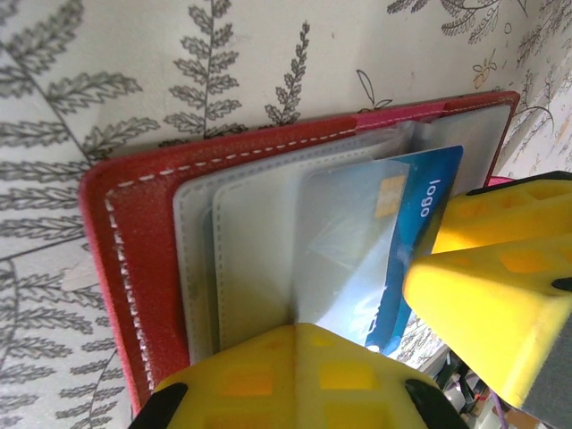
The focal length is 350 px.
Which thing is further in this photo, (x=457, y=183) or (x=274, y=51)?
(x=457, y=183)

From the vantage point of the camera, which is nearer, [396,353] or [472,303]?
[472,303]

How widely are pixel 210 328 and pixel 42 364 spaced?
0.096ft

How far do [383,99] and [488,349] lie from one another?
69 mm

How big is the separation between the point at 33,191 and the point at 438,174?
0.093 meters

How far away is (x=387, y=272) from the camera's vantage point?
0.108 metres

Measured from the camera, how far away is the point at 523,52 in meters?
0.136

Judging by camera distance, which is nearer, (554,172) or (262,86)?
(262,86)

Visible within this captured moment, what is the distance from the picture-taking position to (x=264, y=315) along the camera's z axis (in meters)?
0.082

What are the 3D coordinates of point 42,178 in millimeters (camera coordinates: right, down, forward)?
(-33, -5, 46)

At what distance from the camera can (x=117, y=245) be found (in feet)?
0.175

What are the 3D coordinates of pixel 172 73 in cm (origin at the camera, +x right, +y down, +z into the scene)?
(-1.7, -2.1, 5.1)

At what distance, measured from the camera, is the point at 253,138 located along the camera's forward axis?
63 mm

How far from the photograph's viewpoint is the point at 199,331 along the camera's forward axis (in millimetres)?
71

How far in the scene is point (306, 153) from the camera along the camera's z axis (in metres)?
0.072

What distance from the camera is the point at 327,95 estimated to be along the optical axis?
0.075m

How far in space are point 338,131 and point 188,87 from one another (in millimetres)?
36
